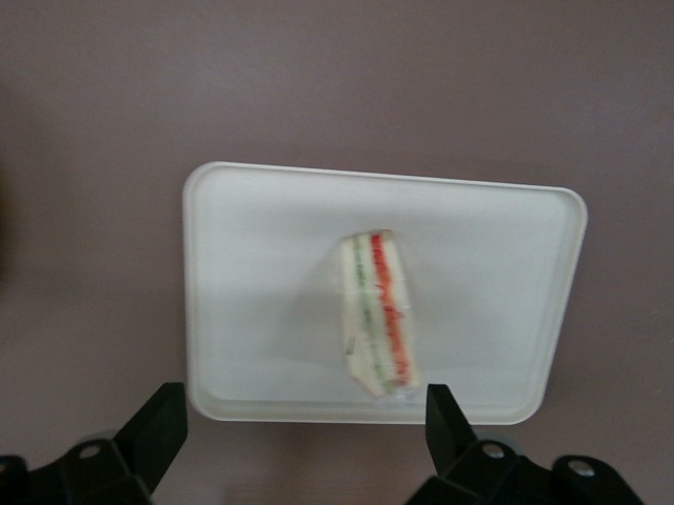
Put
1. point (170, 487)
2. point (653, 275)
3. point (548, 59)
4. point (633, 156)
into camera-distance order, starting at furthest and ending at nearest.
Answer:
1. point (170, 487)
2. point (653, 275)
3. point (633, 156)
4. point (548, 59)

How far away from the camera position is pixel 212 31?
334mm

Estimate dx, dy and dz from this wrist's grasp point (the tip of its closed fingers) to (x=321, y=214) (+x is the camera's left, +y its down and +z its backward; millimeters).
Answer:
(5, -93, -219)

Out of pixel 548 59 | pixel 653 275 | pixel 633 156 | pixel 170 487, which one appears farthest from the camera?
pixel 170 487

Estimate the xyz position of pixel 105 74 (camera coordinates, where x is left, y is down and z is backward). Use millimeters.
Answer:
(195, -153, -337)

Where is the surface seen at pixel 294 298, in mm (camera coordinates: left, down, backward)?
(45, 40, -404)

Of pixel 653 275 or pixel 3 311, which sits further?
pixel 653 275

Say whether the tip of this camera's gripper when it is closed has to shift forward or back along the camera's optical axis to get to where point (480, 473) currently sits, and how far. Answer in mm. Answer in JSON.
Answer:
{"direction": "back", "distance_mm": 69}

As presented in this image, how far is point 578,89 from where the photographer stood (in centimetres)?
36.6

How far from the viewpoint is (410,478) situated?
0.479m

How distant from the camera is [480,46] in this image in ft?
1.150

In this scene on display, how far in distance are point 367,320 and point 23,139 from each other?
332 millimetres

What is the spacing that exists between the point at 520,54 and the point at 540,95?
0.040 m

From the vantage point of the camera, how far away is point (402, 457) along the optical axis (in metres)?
0.470

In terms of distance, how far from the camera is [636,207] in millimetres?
402

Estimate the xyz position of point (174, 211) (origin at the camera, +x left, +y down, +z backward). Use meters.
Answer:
(0.152, -0.042, -0.374)

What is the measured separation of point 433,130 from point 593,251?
209 mm

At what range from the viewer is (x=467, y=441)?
11.3 centimetres

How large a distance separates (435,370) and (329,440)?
14.3cm

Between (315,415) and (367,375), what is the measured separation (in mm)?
139

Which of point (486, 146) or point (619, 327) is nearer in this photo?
point (486, 146)

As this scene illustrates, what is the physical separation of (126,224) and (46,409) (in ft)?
0.731

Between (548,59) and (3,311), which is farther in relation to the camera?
(3,311)

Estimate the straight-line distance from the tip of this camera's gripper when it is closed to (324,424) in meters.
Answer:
0.315

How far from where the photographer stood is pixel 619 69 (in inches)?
14.31

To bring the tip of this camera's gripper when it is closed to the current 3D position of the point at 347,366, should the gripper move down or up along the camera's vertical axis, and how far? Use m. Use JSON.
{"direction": "down", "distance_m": 0.062}

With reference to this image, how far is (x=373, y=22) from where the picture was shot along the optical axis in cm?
34.0
